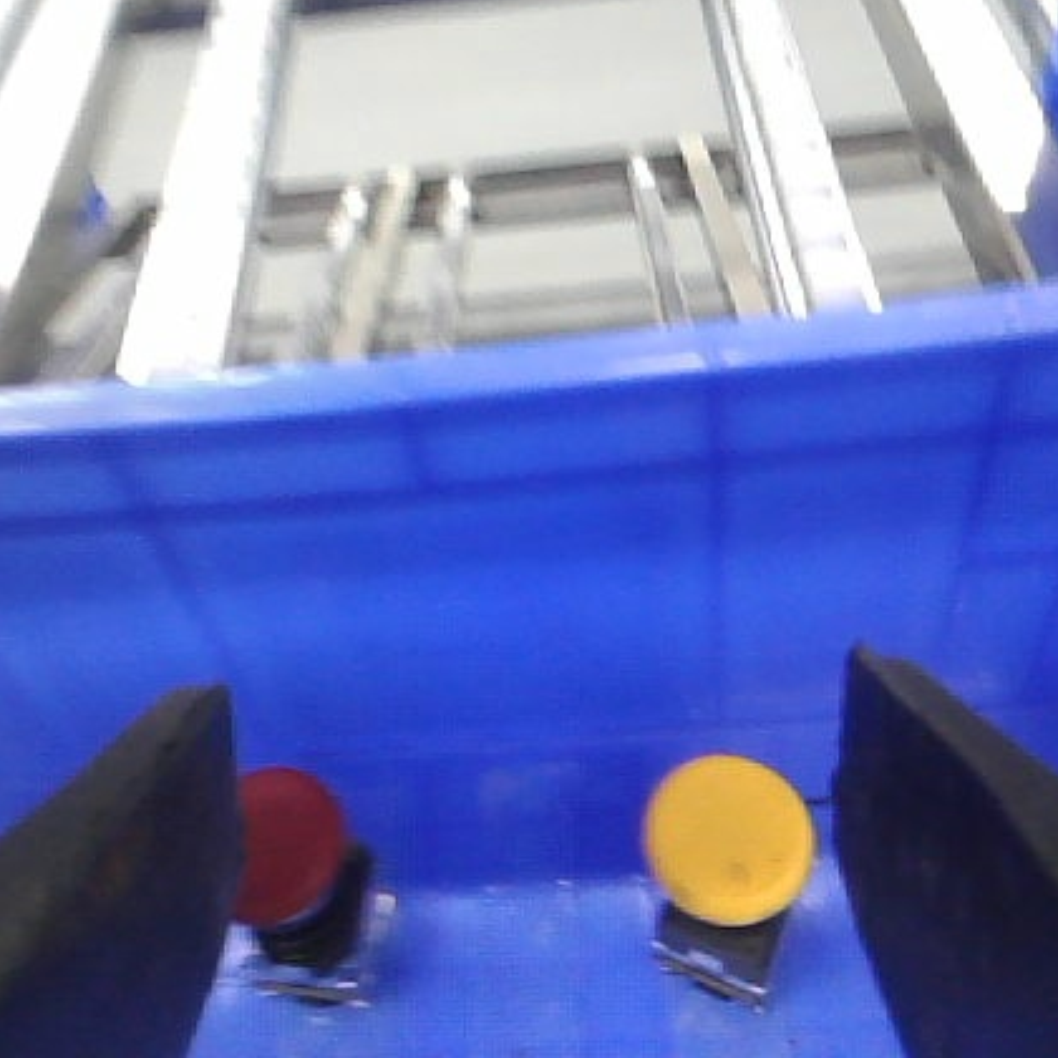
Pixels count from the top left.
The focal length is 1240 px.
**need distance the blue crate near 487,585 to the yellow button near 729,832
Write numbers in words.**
Nine centimetres

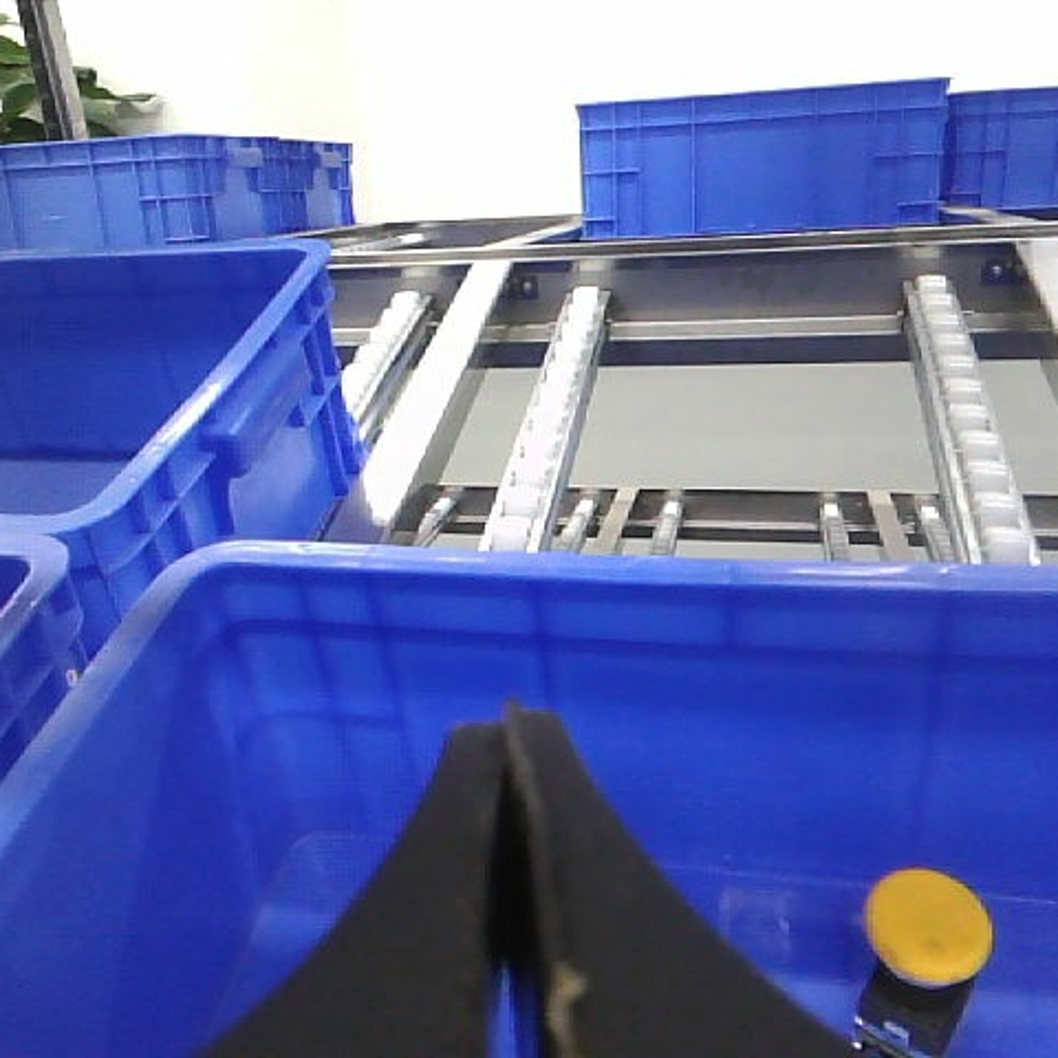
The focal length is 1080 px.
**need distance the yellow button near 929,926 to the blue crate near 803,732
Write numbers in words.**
Eight centimetres

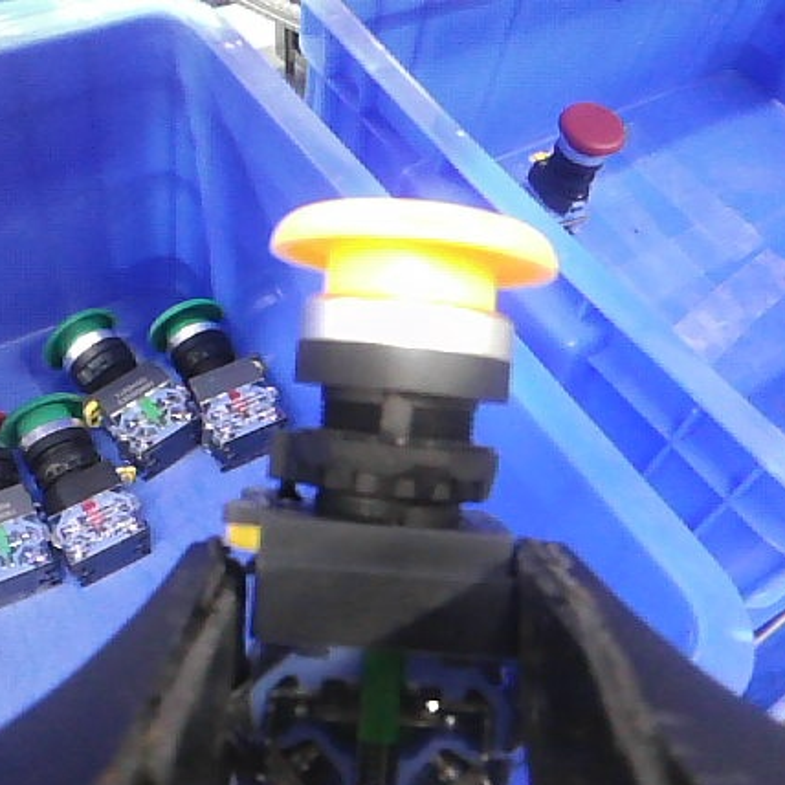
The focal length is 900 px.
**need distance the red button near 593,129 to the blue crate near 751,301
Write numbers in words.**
Eighteen centimetres

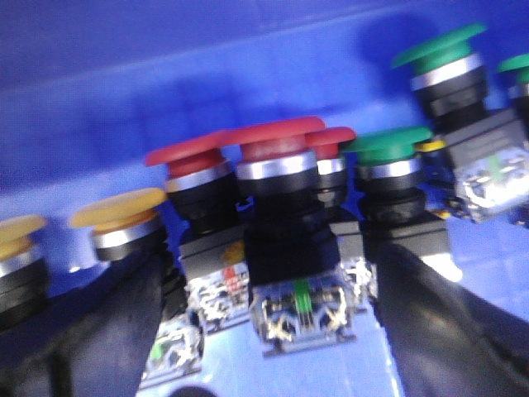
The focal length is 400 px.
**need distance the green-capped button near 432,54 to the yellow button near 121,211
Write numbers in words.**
Fourteen centimetres

